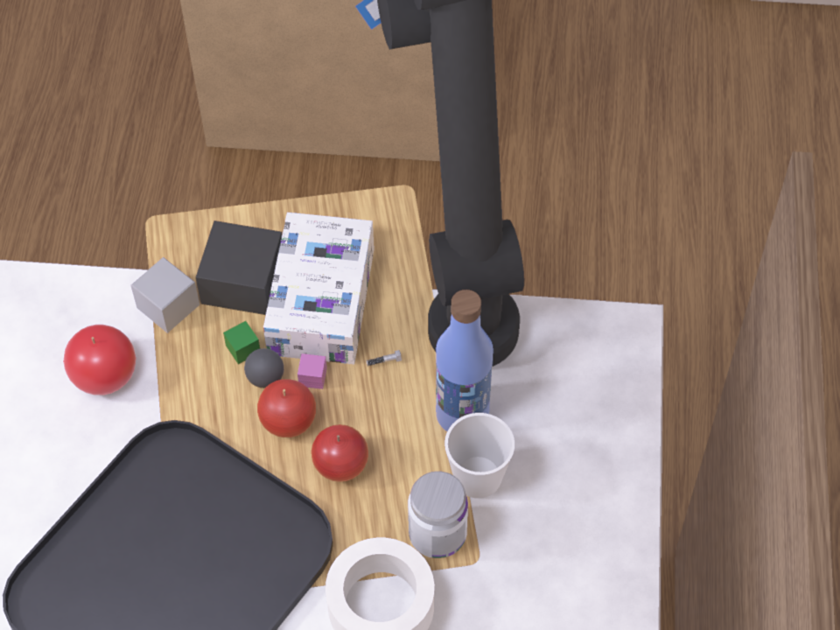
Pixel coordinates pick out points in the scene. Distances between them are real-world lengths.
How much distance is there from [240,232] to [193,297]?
93mm

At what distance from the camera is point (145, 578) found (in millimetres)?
1814

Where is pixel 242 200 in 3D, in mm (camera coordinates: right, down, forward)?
(-306, -197, 2946)

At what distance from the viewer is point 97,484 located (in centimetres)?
186.7

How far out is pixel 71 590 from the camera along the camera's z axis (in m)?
1.81

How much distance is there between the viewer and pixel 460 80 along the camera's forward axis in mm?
1663

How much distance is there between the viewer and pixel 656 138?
3013mm

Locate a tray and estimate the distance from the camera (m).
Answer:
(173,543), 1.835 m

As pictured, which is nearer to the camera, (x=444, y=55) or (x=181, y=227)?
(x=444, y=55)

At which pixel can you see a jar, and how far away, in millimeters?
(437, 514), 1751 millimeters

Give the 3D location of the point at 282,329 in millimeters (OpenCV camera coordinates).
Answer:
(-154, 16, 1910)

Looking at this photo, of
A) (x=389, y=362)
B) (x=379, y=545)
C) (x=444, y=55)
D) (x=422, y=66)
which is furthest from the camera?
(x=422, y=66)

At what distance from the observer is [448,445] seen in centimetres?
181.6

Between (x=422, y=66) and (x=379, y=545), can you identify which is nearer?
(x=379, y=545)

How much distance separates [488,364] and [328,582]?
0.28 meters

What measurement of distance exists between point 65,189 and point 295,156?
1.321ft

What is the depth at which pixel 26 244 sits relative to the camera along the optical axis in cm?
290.0

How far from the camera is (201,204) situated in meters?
2.94

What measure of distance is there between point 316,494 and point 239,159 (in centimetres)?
123.5
